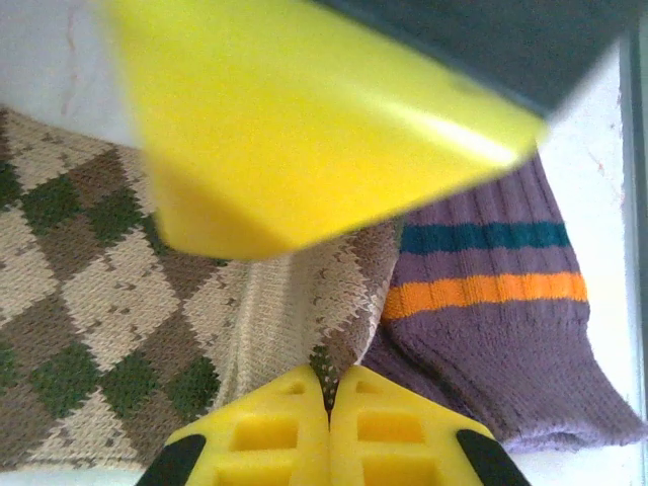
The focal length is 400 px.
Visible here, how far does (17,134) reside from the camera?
98 millimetres

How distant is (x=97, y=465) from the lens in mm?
86

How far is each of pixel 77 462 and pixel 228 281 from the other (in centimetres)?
5.0

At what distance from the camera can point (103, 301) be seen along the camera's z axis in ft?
0.309

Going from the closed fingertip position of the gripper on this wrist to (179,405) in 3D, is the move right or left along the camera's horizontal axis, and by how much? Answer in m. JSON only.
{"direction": "left", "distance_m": 0.036}

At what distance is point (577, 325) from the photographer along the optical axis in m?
0.137

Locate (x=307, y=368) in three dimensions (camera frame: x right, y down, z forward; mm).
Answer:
(-4, 27, 86)

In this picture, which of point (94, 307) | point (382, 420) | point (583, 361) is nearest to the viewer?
point (382, 420)

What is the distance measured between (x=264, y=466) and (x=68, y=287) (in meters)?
0.065

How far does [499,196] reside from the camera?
5.62 inches

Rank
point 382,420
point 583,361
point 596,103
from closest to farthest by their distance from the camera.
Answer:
point 382,420, point 583,361, point 596,103

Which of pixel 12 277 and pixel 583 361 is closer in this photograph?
pixel 12 277

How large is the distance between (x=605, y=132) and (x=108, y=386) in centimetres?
22.9

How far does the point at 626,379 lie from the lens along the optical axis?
15.1 centimetres

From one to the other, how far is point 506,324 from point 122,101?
0.135 m

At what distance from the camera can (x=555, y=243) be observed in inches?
5.74

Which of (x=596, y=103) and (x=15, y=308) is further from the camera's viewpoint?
(x=596, y=103)

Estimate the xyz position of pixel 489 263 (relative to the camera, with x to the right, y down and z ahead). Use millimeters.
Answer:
(55, 7, 132)

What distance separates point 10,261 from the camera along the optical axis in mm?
90

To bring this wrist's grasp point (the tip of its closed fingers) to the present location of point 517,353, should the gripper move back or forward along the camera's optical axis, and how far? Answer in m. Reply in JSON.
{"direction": "forward", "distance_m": 0.031}

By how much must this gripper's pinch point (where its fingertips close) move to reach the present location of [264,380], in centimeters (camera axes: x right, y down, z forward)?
(-1.6, -0.2, 0.0)

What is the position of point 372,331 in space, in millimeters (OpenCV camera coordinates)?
(10, 19, 86)

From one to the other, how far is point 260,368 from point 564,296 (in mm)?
109

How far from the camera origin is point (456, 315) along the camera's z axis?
12.3 cm

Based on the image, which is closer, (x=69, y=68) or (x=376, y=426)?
(x=376, y=426)

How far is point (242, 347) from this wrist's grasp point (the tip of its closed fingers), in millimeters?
24
